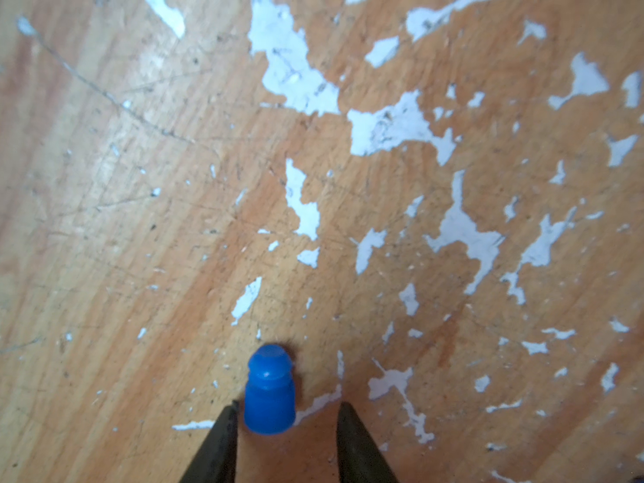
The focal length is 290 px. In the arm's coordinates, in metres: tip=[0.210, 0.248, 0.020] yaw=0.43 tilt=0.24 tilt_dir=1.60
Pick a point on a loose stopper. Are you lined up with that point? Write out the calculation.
Loose stopper: at (268, 397)
Where the gripper would land: (290, 420)
Error right in the picture ≈ -0.007 m
Error up in the picture ≈ 0.011 m
Picture right, in the arm's axes = (cos(yaw), sin(yaw)) = (cos(0.43), sin(0.43)) = (0.909, 0.417)
Picture up, in the arm's axes = (-sin(yaw), cos(yaw)) = (-0.417, 0.909)
Move = error right × picture right + error up × picture up = -0.007 × (0.909, 0.417) + 0.011 × (-0.417, 0.909) = (-0.011, 0.007) m
New position = tip + move = (0.210, 0.248) + (-0.011, 0.007) = (0.199, 0.255) m
Length of the move = √((-0.011)² + 0.007²) = 0.013 m
Lined up (within 0.02 m)? 0.013 < 0.02, so yes
